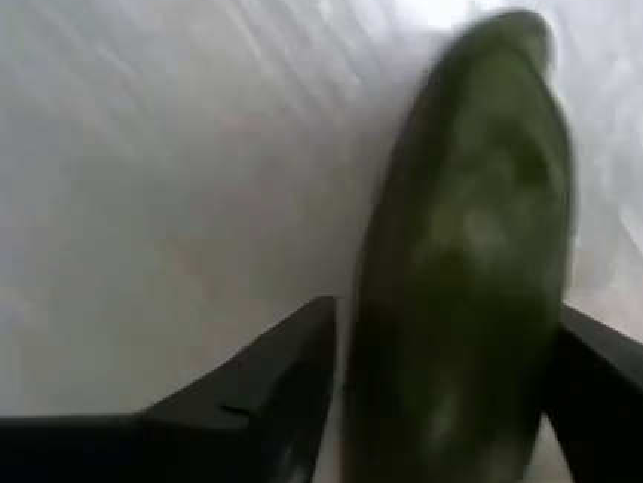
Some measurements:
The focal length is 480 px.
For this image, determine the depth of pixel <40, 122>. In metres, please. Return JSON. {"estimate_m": 0.122}
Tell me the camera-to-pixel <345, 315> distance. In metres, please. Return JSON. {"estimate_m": 0.123}
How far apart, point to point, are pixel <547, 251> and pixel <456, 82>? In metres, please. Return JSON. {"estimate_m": 0.036}
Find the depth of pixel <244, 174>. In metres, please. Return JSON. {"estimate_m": 0.118}
